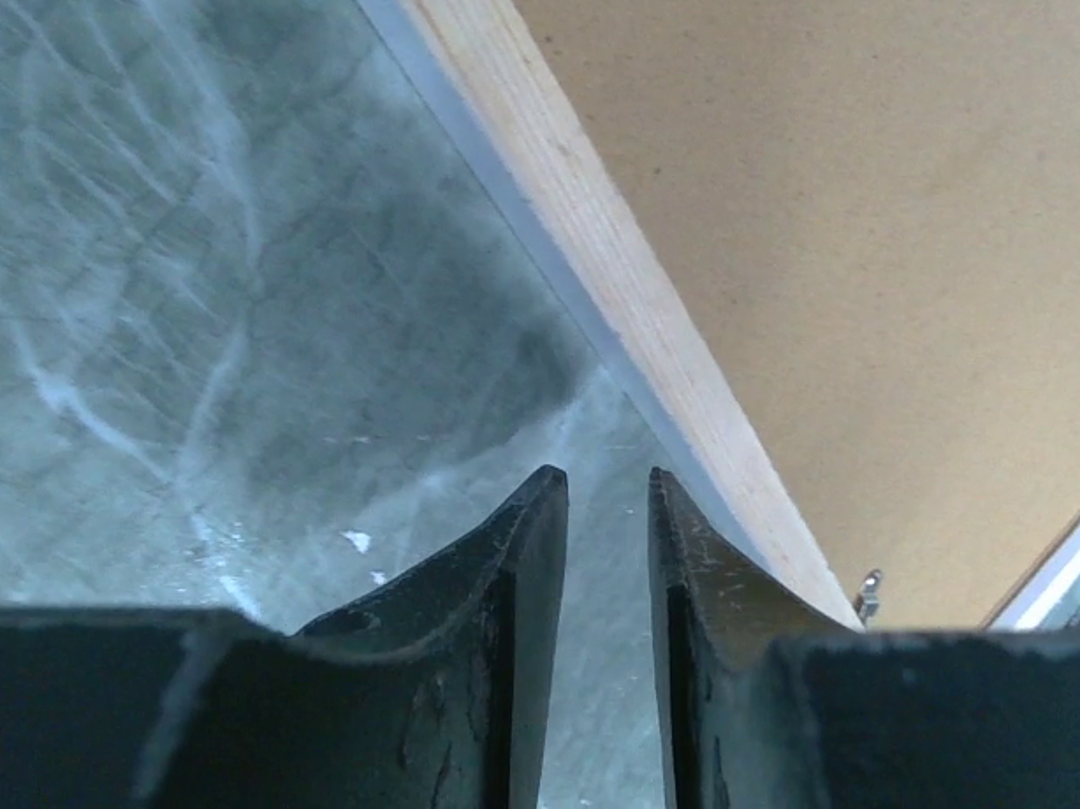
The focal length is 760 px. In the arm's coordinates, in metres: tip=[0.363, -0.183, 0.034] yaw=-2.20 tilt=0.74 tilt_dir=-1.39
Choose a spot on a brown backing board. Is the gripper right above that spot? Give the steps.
Brown backing board: at (982, 174)
Where the gripper would land: (553, 437)
Offset right in the picture ≈ 0.121 m
Offset up in the picture ≈ 0.052 m
Picture right, in the arm's axes = (cos(yaw), sin(yaw)) = (cos(-2.20), sin(-2.20)) = (-0.589, -0.808)
Picture up, in the arm's axes = (-sin(yaw), cos(yaw)) = (0.808, -0.589)
Move = offset right × picture right + offset up × picture up = 0.121 × (-0.589, -0.808) + 0.052 × (0.808, -0.589) = (-0.029, -0.128) m
Goal = tip + move = (0.363, -0.183) + (-0.029, -0.128) = (0.334, -0.311) m
Length of the move = √((-0.029)² + (-0.128)²) = 0.131 m
Lined up (within 0.02 m)? 0.131 ≥ 0.02, so no
